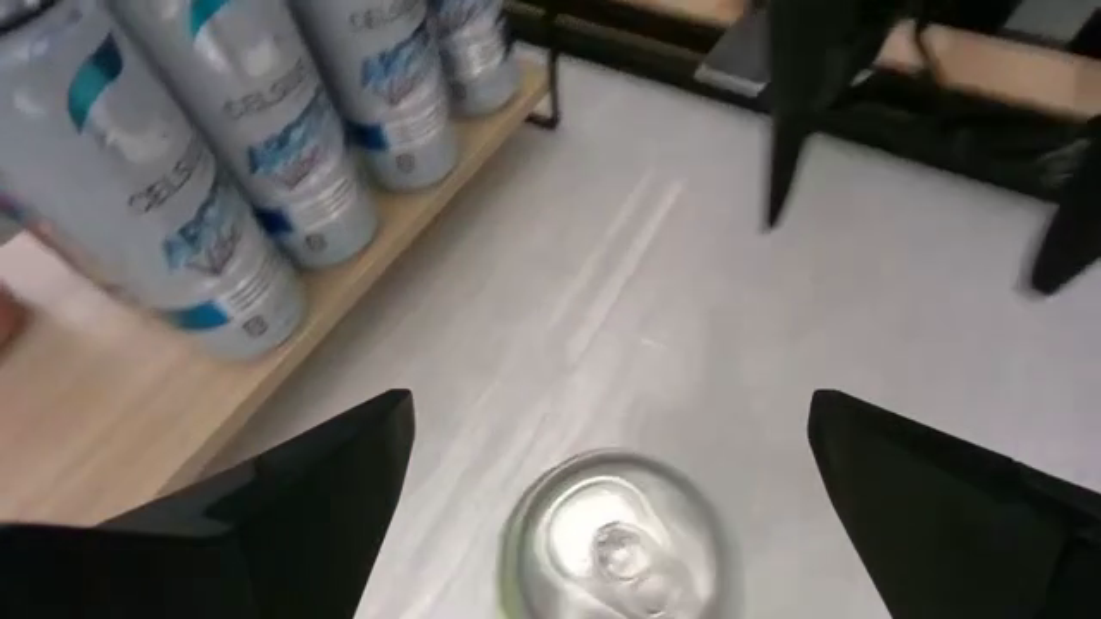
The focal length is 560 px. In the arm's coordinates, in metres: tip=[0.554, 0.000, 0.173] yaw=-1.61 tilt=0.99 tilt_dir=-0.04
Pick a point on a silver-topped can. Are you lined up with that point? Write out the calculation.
Silver-topped can: at (479, 62)
Going straight down, the gripper lands at: (582, 584)
Gap right in the image ≈ -0.052 m
Gap up in the image ≈ 0.248 m
Image right, in the arm's axes = (cos(yaw), sin(yaw)) = (cos(-1.61), sin(-1.61)) = (-0.039, -0.999)
Image up, in the arm's axes = (-sin(yaw), cos(yaw)) = (0.999, -0.039)
Move = gap right × image right + gap up × image up = -0.052 × (-0.039, -0.999) + 0.248 × (0.999, -0.039) = (0.250, 0.042) m
Target = tip + move = (0.554, 0.000) + (0.250, 0.042) = (0.804, 0.042) m
Length of the move = √(0.250² + 0.042²) = 0.254 m
Lined up (within 0.02 m)? 0.254 ≥ 0.02, so no
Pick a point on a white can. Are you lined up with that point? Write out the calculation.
White can: at (369, 35)
Going straight down, the gripper lands at: (582, 584)
Gap right in the image ≈ -0.088 m
Gap up in the image ≈ 0.185 m
Image right, in the arm's axes = (cos(yaw), sin(yaw)) = (cos(-1.61), sin(-1.61)) = (-0.039, -0.999)
Image up, in the arm's axes = (-sin(yaw), cos(yaw)) = (0.999, -0.039)
Move = gap right × image right + gap up × image up = -0.088 × (-0.039, -0.999) + 0.185 × (0.999, -0.039) = (0.188, 0.081) m
Target = tip + move = (0.554, 0.000) + (0.188, 0.081) = (0.742, 0.081) m
Length of the move = √(0.188² + 0.081²) = 0.205 m
Lined up (within 0.02 m)? 0.205 ≥ 0.02, so no
